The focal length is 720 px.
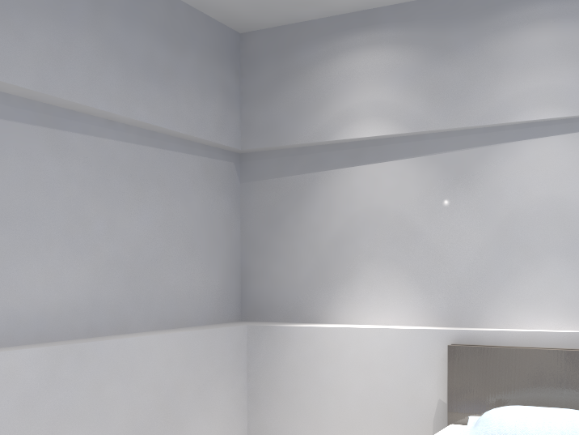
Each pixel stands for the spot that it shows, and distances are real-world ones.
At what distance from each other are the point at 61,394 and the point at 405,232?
6.82ft

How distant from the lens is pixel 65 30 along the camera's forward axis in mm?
3310

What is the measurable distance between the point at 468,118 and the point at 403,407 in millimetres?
1624

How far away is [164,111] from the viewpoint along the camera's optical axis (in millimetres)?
3924

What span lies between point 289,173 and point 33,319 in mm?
1911

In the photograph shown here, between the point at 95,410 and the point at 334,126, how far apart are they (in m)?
2.11

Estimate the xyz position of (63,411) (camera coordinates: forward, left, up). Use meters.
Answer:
(3.13, 1.00, -0.85)

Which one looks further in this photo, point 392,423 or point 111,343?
point 392,423

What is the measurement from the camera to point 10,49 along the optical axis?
302cm

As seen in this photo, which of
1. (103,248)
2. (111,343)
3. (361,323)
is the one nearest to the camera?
(111,343)

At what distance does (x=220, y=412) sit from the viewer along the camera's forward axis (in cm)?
405

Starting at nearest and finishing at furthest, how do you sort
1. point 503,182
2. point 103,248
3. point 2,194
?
1. point 2,194
2. point 103,248
3. point 503,182

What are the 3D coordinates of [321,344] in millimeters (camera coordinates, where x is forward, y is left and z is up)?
(4111, -184, -734)

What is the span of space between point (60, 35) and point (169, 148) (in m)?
1.00

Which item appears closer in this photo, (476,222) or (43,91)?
(43,91)

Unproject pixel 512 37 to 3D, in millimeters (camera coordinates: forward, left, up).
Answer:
(3858, -1187, 955)

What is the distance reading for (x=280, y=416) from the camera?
4182 mm

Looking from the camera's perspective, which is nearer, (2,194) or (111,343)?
(2,194)

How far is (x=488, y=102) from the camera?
3894mm

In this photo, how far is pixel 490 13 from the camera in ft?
12.9

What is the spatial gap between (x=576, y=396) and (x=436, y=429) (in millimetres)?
775

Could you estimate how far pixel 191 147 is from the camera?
14.1ft

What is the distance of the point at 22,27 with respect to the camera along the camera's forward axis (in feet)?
10.1
